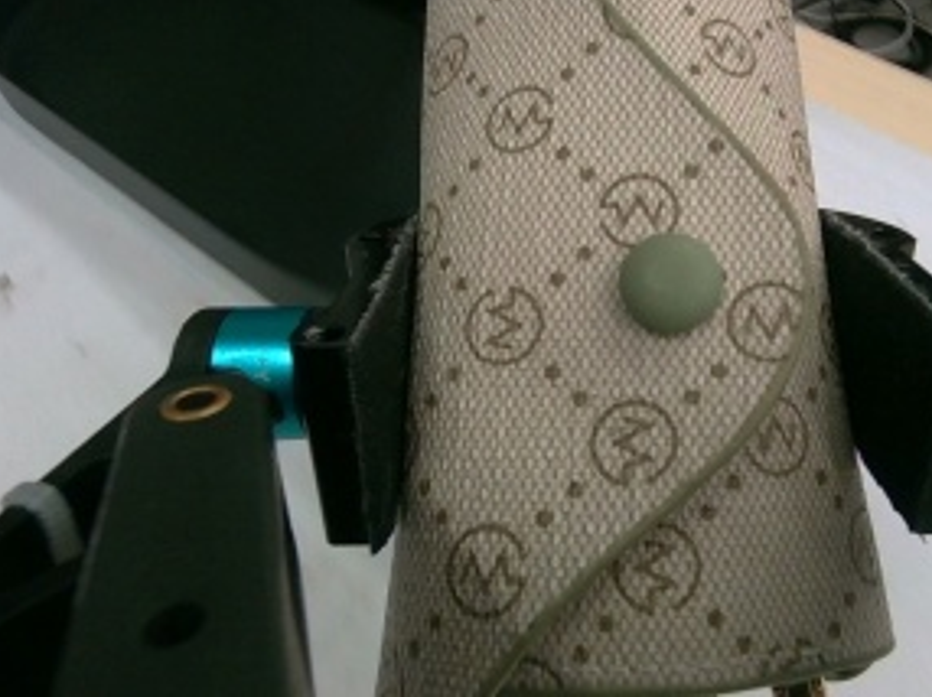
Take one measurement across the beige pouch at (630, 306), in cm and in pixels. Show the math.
Real span ≈ 5.0 cm
Edge pixels: (418, 306), (826, 306)
Span in pixels = 826 - 418 = 408 px
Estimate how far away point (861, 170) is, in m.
0.257
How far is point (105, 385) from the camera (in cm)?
19.8
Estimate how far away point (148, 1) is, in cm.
30.5
